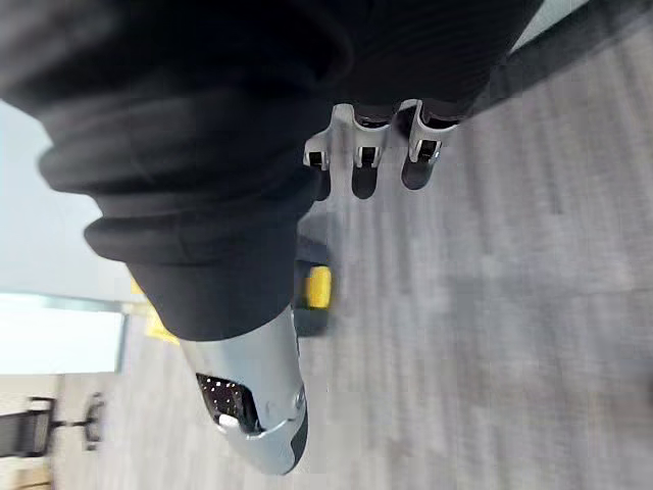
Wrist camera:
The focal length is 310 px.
<question>Find the depth of pixel column 440, row 204. In millimetres, please.</question>
<answer>721</answer>
<question>Estimate the real-world distance between pixel column 573, row 144 and pixel column 478, row 407. In millimetres, please.</question>
<answer>517</answer>
<question>In this picture, how far from the camera is pixel column 603, row 395? In millimetres, please.</question>
<answer>465</answer>
<question>How far away from the viewer does pixel column 478, row 407 sit? In millimetres, please.</question>
<answer>581</answer>
<question>Find the distance between pixel column 440, row 204 and pixel column 603, row 395. In millimetres, please.</question>
<answer>449</answer>
<question>Find the distance between pixel column 632, row 413 and the camera. In millimetres, please.</question>
<answer>436</answer>
